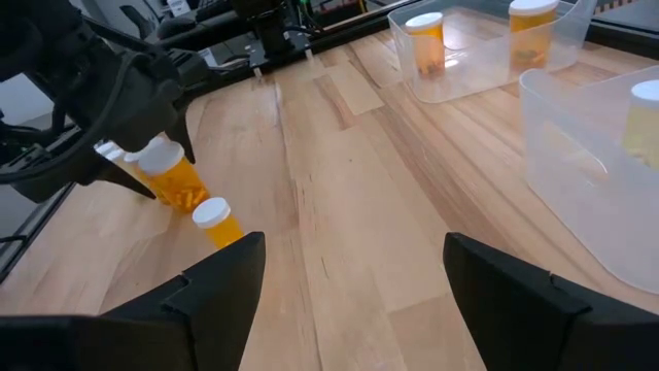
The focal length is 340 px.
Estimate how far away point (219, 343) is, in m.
0.072
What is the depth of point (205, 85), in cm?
66.9
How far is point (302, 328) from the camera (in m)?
0.217
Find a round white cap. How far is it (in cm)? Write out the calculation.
Pixel: (211, 212)
Edge pixels: (195, 222), (227, 203)
Apparent size = sqrt((227 - 195)^2 + (222 - 203)^2) = 37 px
Physical size ≈ 2.5 cm
Distance = focal length * physical size / apparent size = 340 * 2.5 / 37 = 23.0 cm
